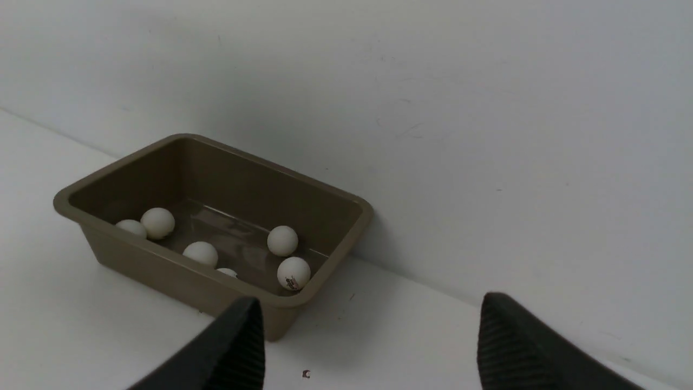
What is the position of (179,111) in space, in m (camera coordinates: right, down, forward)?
(-0.249, -0.129, 0.691)

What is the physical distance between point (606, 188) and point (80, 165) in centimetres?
71.5

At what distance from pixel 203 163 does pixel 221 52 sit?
0.522 feet

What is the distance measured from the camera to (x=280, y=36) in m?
0.581

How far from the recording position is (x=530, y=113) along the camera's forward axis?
51.9 centimetres

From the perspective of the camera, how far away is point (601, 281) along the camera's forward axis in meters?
0.578

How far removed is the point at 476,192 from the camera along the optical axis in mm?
582

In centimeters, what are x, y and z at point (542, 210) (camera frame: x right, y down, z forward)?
(21.2, 0.8, 56.4)

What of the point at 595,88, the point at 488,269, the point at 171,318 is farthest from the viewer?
the point at 488,269

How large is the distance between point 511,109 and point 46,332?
52.8 centimetres

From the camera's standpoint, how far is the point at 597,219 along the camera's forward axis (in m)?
0.545

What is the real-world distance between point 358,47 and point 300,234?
263 mm

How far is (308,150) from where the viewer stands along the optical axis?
643 millimetres

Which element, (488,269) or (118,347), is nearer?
(118,347)

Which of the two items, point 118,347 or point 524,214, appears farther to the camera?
point 524,214

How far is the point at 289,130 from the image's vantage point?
640 mm

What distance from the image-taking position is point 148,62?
66.9 centimetres

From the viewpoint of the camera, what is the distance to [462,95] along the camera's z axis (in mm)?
536

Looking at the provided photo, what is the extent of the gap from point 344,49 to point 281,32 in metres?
0.080

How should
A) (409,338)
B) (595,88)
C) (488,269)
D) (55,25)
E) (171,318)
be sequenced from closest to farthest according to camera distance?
(595,88)
(171,318)
(409,338)
(488,269)
(55,25)

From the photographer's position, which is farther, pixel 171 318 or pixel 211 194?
pixel 211 194

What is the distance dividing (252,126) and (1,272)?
0.331 m

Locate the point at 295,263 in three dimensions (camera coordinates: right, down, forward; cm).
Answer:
(-7.4, 7.2, 59.1)
